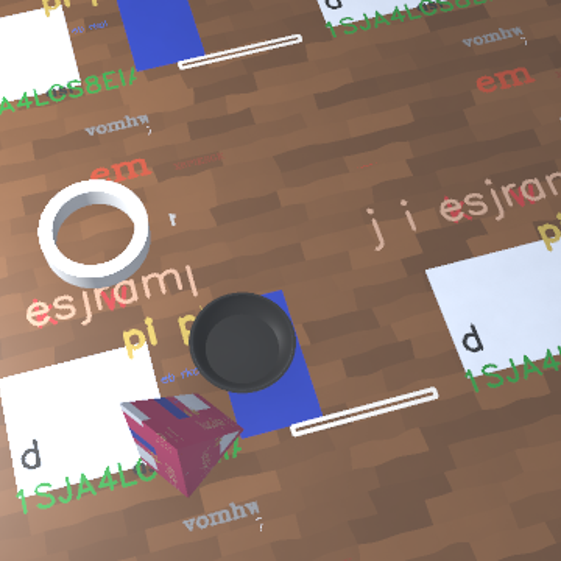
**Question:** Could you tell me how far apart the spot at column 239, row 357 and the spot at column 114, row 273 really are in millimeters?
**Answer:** 134

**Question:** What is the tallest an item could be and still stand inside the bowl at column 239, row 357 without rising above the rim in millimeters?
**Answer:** 18

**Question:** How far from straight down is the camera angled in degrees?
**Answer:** 24

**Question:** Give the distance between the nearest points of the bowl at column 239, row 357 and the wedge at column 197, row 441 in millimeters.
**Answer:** 17

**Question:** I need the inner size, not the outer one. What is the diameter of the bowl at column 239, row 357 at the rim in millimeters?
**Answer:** 88

